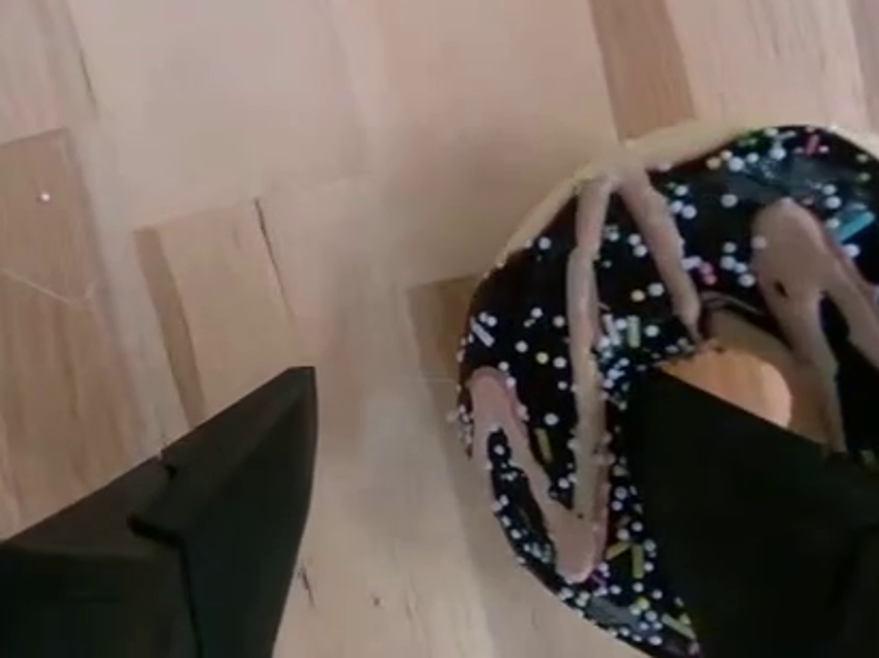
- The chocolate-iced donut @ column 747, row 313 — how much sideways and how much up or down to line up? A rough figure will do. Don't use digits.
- right three centimetres, up two centimetres
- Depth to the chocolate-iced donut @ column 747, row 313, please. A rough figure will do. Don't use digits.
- nine centimetres
